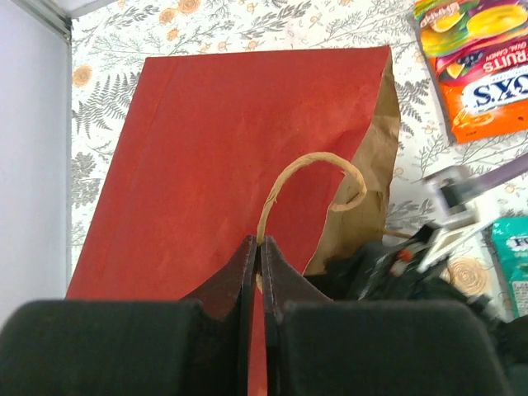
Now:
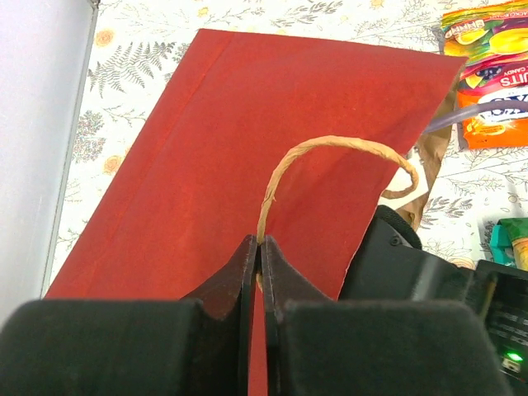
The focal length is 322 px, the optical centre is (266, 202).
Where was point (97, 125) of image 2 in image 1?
[90, 167]
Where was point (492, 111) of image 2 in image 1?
[478, 101]
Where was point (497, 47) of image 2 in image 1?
[475, 31]
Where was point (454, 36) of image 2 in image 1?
[429, 25]
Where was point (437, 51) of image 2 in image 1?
[413, 42]
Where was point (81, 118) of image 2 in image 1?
[73, 161]
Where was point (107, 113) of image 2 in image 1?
[97, 153]
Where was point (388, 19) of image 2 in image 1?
[360, 13]
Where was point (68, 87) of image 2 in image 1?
[57, 129]
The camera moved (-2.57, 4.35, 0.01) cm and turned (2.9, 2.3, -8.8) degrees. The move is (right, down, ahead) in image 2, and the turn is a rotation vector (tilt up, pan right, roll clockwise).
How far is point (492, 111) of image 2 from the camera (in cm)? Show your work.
Match in image 1: (478, 101)
Lens distortion: small
With the camera's turn undone = (478, 101) rotated by (-2.9, -2.3, 8.8) degrees = (469, 152)
Parallax in y = 152 - 111 = 41 px
Pixels from centre = 152 - 202 = -50 px
Depth = (focal length * move down - pixels from centre * move ahead) / parallax = (322 * 4.35 - (-50) * 0.01) / 41 = (1400.7 - (-0.5)) / 41 = 1401.2 / 41 = 34.2 cm
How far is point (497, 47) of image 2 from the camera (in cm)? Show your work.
Match in image 1: (475, 31)
Lens distortion: small
With the camera's turn undone = (475, 31) rotated by (-2.9, -2.3, 8.8) degrees = (474, 86)
Parallax in y = 86 - 47 = 39 px
Pixels from centre = 86 - 202 = -116 px
Depth = (focal length * move down - pixels from centre * move ahead) / parallax = (322 * 4.35 - (-116) * 0.01) / 39 = (1400.7 - (-1.16)) / 39 = 1401.86 / 39 = 35.9 cm
